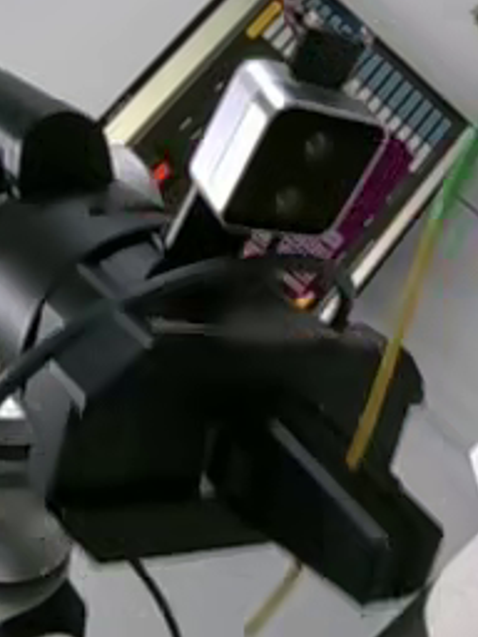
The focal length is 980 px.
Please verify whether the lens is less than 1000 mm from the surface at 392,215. no
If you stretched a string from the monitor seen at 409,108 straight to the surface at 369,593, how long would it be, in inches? roughly 79.9 in
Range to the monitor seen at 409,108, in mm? roughly 2157 mm
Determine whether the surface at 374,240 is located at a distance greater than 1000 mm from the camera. yes
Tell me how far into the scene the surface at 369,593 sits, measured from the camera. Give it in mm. roughly 230 mm
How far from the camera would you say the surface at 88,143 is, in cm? roughly 35.8 cm
